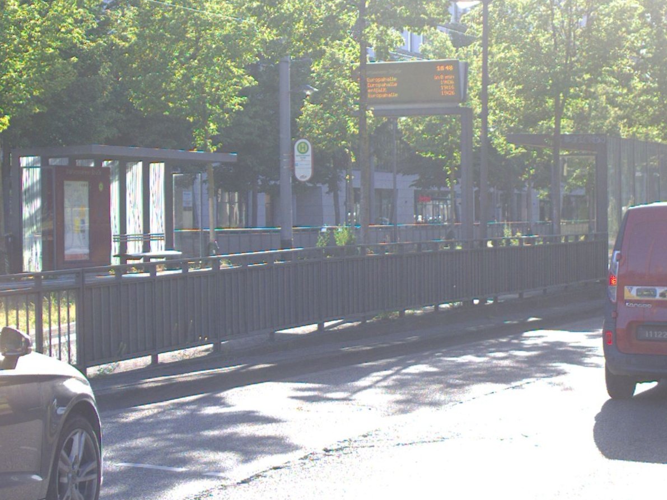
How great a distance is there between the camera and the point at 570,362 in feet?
71.3

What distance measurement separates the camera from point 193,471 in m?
12.0

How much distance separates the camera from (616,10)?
35.4 m

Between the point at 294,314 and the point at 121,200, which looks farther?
the point at 121,200

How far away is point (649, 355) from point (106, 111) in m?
45.8

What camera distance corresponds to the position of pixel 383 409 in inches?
636

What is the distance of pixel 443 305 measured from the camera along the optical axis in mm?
25458

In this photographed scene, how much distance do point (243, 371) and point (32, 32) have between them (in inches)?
819

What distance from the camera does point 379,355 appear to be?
21024 mm

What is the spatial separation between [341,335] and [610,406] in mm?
5327

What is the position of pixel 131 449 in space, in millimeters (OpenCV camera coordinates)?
(-1365, 1341, 12963)

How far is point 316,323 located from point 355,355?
101 centimetres

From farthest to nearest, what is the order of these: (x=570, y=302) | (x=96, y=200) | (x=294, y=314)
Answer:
(x=96, y=200)
(x=570, y=302)
(x=294, y=314)

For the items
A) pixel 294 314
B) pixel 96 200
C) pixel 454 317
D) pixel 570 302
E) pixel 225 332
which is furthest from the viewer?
pixel 96 200

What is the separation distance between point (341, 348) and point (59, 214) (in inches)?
829

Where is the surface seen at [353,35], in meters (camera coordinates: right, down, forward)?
(0.26, -2.77, 24.98)

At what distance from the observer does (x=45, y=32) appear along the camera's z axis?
39016 mm

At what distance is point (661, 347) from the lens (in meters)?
16.1

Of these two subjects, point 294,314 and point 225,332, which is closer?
point 225,332

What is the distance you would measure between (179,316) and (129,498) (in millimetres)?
7393

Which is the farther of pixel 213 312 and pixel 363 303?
pixel 363 303

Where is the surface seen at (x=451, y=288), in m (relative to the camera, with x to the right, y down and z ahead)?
(1.57, 0.51, 25.73)

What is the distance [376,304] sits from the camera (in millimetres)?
23049
